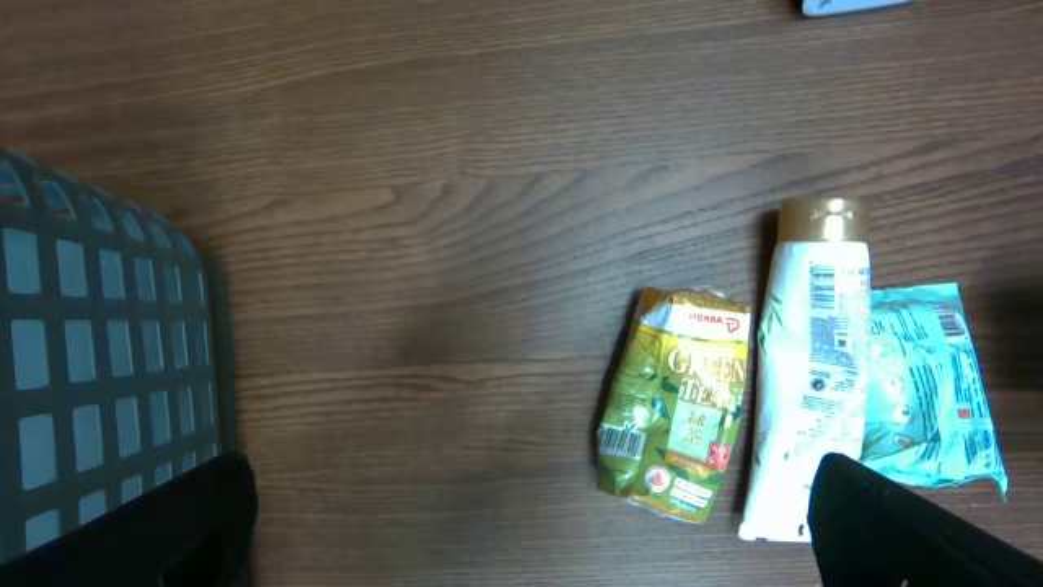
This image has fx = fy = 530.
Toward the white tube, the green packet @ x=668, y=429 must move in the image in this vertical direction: up.
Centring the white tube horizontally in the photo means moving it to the left.
